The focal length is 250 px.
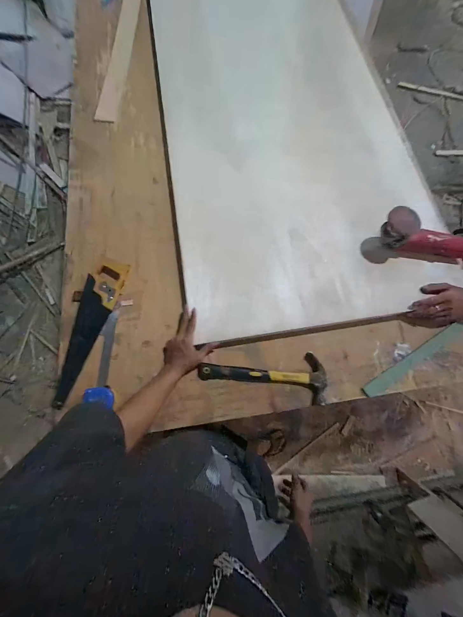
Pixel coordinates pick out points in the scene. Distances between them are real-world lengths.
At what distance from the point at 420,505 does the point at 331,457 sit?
382mm

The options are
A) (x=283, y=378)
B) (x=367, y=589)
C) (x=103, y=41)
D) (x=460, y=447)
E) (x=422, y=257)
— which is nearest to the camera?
(x=283, y=378)

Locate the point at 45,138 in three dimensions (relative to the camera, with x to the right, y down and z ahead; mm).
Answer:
(-1352, -1238, 1834)

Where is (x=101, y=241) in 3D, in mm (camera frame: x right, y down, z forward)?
(-382, -197, 742)

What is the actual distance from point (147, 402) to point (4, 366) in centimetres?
133.7

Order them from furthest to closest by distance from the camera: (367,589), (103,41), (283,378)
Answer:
(367,589) > (103,41) > (283,378)

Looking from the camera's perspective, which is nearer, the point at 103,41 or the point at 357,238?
the point at 357,238

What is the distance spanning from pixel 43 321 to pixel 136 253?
43.60 inches

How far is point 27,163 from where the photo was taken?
68.51 inches

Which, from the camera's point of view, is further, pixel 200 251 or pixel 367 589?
pixel 367 589

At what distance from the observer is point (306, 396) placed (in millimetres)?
655

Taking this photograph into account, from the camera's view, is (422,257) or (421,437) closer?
(422,257)

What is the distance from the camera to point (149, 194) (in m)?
0.81

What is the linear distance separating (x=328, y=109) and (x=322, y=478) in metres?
1.66

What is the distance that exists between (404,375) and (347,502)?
1008 millimetres

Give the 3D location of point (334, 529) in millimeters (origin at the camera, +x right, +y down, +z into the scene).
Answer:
(501, 1075, 1224)

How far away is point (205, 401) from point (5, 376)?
134.4cm

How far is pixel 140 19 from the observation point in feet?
3.40

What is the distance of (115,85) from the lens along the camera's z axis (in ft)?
3.12

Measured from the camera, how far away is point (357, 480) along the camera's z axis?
1318 mm

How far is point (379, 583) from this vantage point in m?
1.11

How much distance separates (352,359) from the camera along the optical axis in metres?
0.70

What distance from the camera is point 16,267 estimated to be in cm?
151.6
